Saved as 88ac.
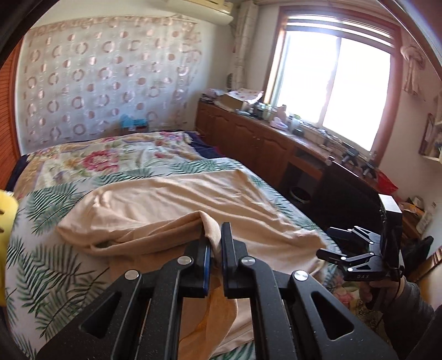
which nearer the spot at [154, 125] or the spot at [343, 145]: spot at [343, 145]
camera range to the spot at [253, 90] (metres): 1.79
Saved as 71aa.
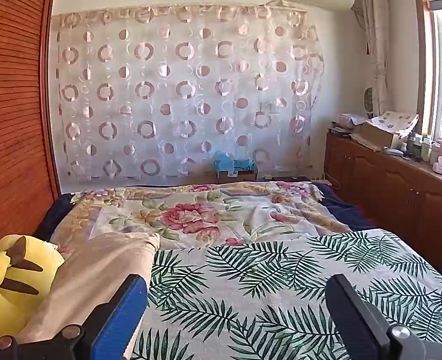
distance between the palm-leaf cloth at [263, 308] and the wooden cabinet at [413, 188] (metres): 1.44
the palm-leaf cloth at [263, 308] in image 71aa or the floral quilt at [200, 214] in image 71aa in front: palm-leaf cloth
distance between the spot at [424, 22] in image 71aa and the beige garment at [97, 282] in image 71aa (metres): 2.34
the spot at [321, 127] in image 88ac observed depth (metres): 1.40
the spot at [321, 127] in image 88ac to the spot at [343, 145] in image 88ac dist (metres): 0.31
